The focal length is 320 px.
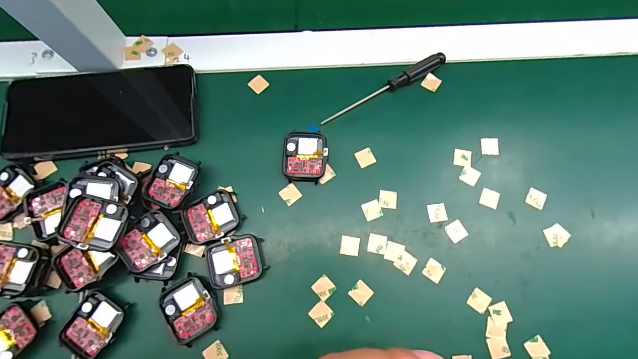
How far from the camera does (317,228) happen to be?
27.0cm

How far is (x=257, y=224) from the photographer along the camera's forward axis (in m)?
0.270

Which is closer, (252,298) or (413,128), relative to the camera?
(252,298)

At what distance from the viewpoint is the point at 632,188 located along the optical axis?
0.919ft

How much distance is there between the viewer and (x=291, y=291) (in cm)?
25.8

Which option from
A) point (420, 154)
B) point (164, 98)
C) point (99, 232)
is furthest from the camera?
point (164, 98)

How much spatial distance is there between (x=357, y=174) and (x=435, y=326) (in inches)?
5.45

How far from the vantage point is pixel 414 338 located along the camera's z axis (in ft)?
0.820

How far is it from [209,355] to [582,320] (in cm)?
29.7

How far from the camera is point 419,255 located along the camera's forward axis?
10.43 inches

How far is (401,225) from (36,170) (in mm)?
321

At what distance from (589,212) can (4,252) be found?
0.480 meters

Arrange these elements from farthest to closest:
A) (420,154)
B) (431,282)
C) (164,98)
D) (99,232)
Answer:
(164,98)
(420,154)
(431,282)
(99,232)

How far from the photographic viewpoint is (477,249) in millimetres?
266

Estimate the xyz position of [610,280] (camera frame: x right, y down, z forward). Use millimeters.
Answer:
(241, 84, 262)

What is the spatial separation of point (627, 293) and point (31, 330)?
1.548ft

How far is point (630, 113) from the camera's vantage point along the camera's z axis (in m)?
0.299

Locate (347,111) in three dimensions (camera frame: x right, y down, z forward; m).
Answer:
(0.027, -0.064, 0.297)

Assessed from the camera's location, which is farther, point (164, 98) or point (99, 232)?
point (164, 98)

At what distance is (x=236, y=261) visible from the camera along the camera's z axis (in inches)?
10.02

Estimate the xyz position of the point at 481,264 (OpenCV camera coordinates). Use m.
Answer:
(0.135, 0.071, 0.263)

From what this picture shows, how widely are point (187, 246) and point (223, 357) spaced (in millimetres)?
91

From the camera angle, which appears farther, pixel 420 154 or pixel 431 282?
pixel 420 154
